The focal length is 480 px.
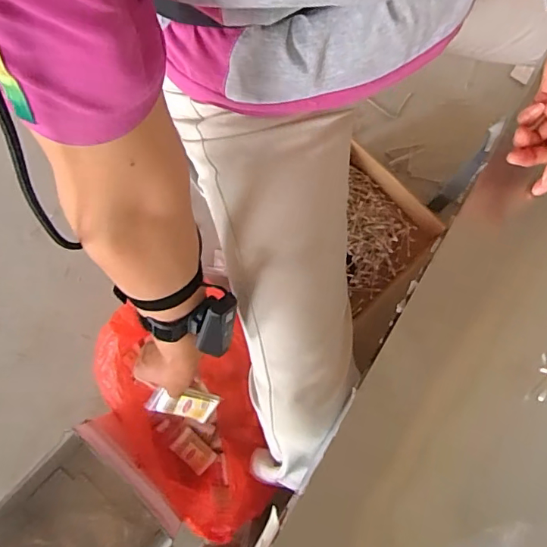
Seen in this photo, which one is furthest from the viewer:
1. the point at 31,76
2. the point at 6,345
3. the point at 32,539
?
the point at 6,345

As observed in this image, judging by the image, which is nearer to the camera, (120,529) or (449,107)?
(120,529)

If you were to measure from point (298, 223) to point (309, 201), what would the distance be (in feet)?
0.087

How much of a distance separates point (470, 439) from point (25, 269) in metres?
1.014

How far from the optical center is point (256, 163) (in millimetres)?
475

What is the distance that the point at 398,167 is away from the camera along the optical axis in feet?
3.426

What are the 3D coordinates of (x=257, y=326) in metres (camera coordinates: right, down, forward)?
(-0.017, 0.056, 0.501)

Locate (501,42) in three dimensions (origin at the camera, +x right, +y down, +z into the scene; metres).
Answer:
(0.276, -0.279, 0.583)

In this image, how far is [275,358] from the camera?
49.8 cm

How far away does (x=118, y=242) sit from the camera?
35.9 centimetres

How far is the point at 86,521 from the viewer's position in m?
0.844

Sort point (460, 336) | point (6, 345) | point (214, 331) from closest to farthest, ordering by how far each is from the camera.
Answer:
1. point (214, 331)
2. point (6, 345)
3. point (460, 336)

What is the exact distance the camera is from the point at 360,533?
107.4cm

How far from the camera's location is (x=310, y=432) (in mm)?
499

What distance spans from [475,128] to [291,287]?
792 millimetres

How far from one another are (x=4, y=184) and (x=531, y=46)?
3.230 feet

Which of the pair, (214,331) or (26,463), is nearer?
(214,331)

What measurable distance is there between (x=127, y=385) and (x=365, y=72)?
57.2cm

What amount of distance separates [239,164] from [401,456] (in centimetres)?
88.9

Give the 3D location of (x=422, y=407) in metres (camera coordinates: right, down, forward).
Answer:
(0.355, 0.319, 1.149)

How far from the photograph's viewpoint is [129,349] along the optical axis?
894 mm

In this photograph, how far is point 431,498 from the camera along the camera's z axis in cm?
104.5

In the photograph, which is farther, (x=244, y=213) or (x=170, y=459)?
(x=170, y=459)
